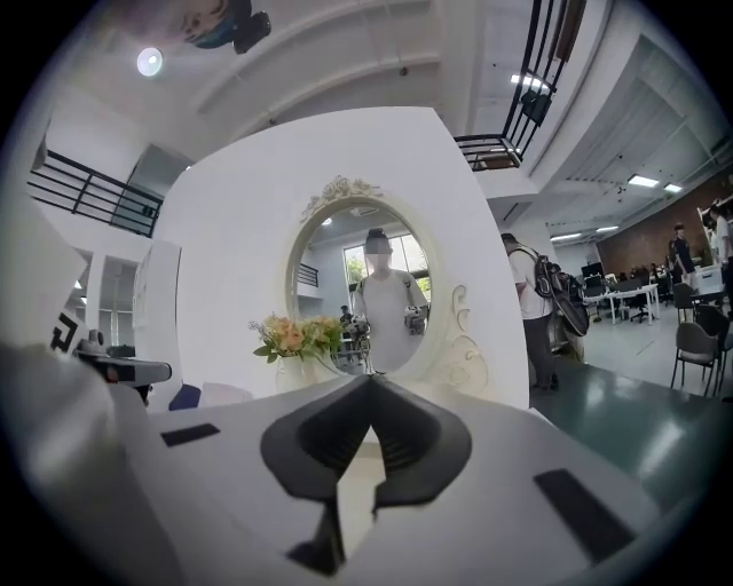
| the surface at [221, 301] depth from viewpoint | 26.8 inches |
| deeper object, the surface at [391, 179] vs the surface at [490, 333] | the surface at [391, 179] |
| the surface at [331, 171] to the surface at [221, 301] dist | 30.2 inches |
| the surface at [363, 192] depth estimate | 20.0 inches |
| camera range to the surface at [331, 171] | 22.4 inches |
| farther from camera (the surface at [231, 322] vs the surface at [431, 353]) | the surface at [231, 322] |
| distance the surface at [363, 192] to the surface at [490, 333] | 22.0 inches |
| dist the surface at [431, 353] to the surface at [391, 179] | 21.4 inches |
